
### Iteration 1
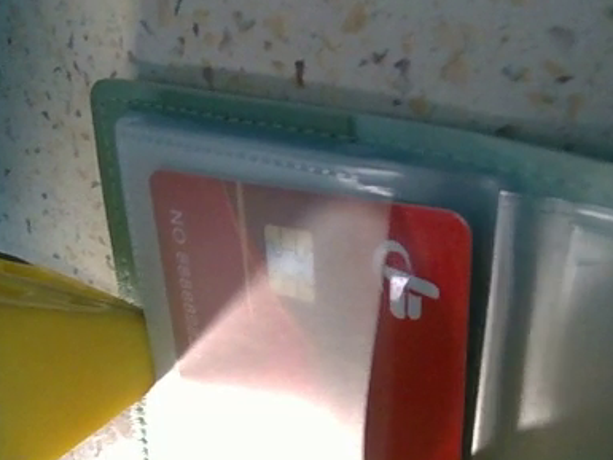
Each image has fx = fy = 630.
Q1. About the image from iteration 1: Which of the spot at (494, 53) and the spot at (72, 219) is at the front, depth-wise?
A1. spot at (494, 53)


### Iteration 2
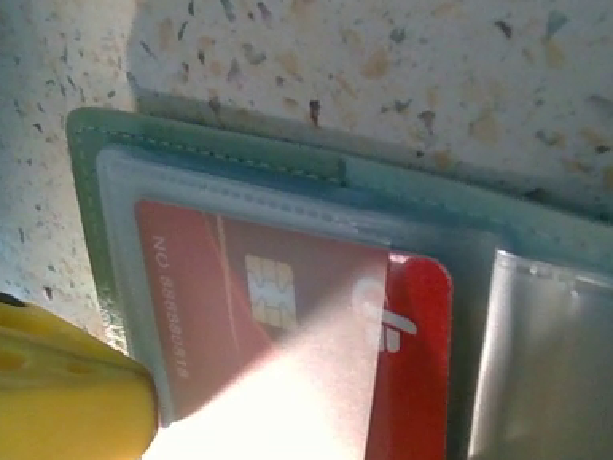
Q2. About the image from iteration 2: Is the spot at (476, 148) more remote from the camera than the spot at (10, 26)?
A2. No.


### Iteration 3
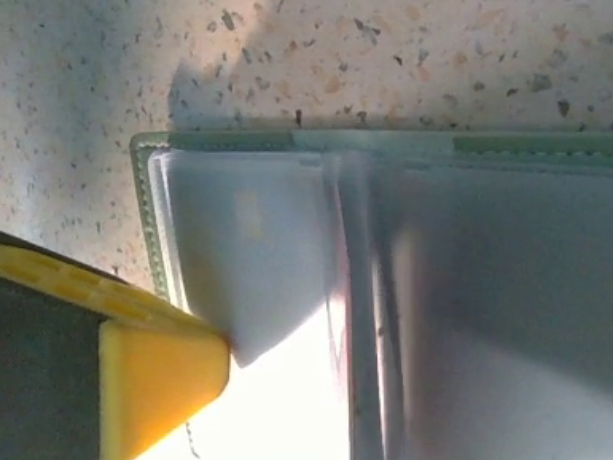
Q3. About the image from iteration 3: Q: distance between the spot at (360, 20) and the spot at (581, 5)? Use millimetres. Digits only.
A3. 43

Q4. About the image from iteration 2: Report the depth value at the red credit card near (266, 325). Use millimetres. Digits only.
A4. 94

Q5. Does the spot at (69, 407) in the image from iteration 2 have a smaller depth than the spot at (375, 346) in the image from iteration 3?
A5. Yes.

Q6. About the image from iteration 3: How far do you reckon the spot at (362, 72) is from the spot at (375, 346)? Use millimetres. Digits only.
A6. 59

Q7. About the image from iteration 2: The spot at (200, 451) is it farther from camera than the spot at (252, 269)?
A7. Yes.

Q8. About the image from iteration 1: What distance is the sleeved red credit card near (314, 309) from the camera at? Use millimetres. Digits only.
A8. 92

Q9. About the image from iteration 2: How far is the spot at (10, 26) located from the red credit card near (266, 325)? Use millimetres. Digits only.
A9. 85

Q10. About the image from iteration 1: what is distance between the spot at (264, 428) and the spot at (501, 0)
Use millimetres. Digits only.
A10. 77

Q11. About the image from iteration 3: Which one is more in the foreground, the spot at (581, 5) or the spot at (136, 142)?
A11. spot at (581, 5)

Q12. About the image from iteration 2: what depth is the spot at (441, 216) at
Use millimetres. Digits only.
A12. 75

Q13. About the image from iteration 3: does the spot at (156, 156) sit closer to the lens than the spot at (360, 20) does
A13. No.

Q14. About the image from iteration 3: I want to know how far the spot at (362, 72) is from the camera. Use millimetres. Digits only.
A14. 127

